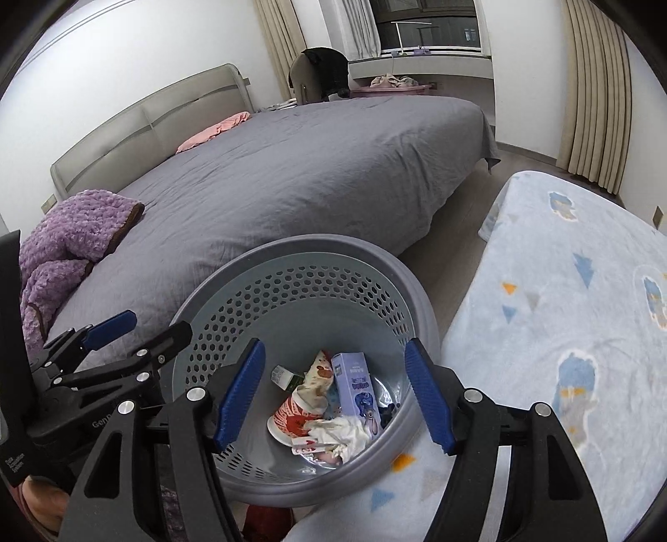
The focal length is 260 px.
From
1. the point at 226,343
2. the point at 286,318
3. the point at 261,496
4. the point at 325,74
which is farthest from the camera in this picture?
the point at 325,74

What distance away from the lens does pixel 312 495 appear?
112mm

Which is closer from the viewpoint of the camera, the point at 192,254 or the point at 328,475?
the point at 328,475

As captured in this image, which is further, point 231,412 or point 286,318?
point 286,318

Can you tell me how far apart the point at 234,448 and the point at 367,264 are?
0.245 metres

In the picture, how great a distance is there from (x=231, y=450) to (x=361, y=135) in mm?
628

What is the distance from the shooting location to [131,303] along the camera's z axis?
0.281 m

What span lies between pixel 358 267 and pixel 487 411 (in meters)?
0.215

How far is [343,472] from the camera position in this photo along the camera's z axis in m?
0.118

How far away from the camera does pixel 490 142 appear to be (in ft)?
2.743

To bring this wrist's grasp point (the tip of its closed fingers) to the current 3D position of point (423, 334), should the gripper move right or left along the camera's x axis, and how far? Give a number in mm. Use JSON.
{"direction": "right", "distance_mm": 60}

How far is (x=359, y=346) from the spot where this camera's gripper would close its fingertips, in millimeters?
257

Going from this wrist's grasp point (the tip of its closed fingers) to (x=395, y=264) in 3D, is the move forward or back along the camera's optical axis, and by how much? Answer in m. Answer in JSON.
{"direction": "forward", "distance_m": 0.091}

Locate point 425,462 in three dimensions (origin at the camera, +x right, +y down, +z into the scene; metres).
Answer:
(0.058, 0.114, 0.127)

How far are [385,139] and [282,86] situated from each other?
262.4 centimetres

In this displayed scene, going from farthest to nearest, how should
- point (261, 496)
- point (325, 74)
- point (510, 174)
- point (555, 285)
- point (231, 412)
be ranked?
point (325, 74)
point (510, 174)
point (555, 285)
point (261, 496)
point (231, 412)

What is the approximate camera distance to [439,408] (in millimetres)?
74

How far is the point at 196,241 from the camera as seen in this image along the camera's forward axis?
13.46 inches

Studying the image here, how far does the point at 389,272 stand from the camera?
22.5 cm

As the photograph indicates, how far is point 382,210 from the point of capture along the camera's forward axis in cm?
51.5

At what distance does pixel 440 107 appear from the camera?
2.251 ft

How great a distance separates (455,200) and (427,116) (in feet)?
2.003

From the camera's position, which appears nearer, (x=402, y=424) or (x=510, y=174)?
(x=402, y=424)

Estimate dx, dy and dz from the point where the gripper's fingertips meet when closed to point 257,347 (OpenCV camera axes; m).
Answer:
(-0.036, -0.008, -0.020)

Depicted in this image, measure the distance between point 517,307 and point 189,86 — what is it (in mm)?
2541

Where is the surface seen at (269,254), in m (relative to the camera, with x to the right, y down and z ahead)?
(-0.077, -0.035, 0.296)

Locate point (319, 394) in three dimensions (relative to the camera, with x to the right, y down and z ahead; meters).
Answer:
(-0.021, 0.151, 0.331)
